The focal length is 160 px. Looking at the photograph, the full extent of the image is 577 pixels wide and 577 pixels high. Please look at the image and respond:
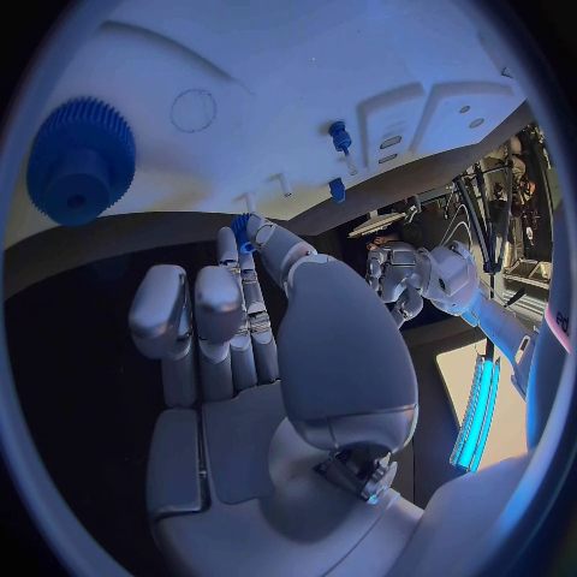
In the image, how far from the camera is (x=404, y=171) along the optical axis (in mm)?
212

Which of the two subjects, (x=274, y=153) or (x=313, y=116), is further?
(x=274, y=153)

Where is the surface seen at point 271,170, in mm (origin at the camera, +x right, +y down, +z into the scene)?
(-11, -85, 130)

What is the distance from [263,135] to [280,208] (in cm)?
14.5

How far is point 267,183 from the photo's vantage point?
0.150m

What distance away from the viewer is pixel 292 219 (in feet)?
1.073

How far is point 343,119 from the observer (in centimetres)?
8.9

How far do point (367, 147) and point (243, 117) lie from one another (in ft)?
0.385

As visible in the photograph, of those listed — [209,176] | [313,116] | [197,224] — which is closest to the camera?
[313,116]

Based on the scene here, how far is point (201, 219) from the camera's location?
174 mm

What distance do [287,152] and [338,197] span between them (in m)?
0.105

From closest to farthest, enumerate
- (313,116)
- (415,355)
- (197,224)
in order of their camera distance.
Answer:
(313,116) → (197,224) → (415,355)

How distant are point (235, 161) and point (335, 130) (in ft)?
0.252

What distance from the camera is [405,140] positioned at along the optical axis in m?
0.108

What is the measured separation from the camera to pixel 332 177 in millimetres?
180

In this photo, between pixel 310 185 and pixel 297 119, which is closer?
pixel 297 119

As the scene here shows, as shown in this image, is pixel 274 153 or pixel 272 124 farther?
pixel 274 153

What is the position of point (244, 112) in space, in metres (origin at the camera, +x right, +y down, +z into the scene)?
(-0.021, -0.076, 0.066)

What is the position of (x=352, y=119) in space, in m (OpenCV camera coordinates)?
(0.052, -0.101, 0.089)

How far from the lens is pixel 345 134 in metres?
0.093

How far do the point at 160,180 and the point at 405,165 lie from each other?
1.026 feet

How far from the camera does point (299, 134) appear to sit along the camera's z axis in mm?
97

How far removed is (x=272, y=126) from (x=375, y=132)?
87mm
